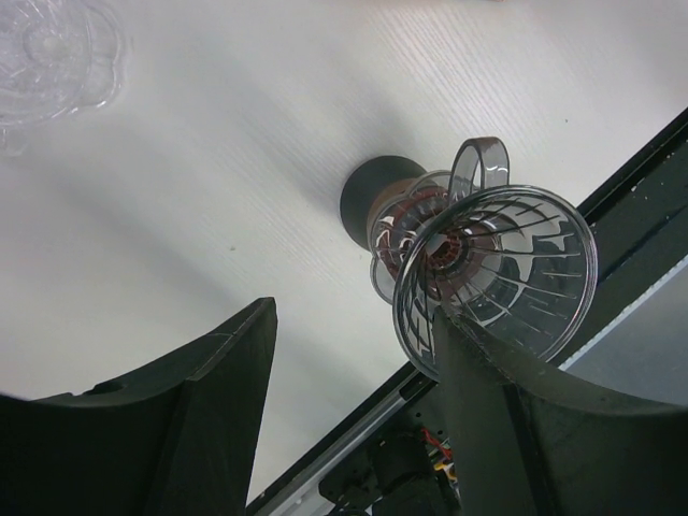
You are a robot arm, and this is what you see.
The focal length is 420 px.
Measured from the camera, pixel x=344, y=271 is 40.8 cm away.
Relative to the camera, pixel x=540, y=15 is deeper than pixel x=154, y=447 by 29.9 cm.
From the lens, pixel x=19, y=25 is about 29.9 cm away.
